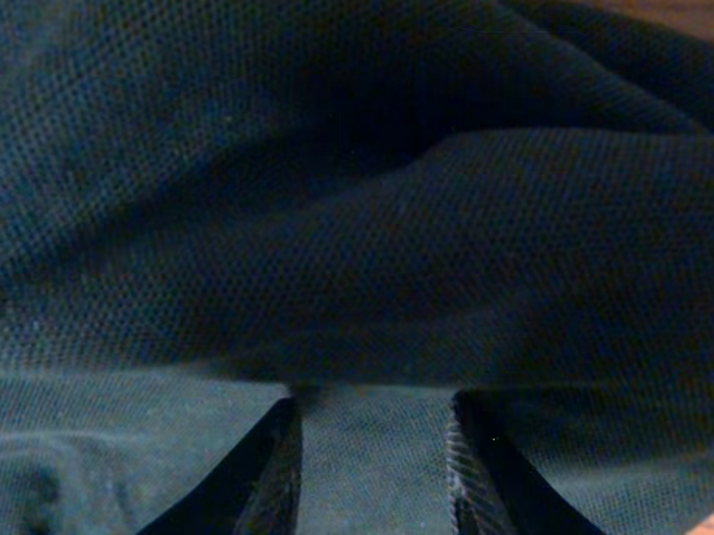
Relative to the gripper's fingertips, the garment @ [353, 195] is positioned 0.1 inches to the left, 1.9 inches up and 0.0 inches back.
